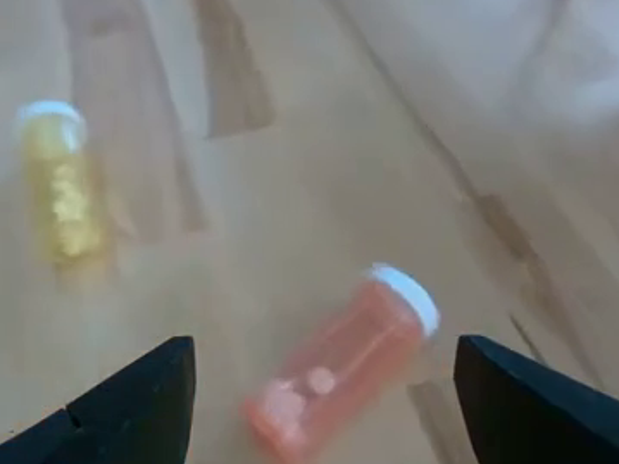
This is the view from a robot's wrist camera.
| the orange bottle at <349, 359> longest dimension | 0.066m |
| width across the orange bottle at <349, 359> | 0.027m |
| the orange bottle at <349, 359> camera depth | 0.172m |
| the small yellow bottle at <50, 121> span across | 0.023m |
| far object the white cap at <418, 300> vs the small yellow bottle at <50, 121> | the small yellow bottle |
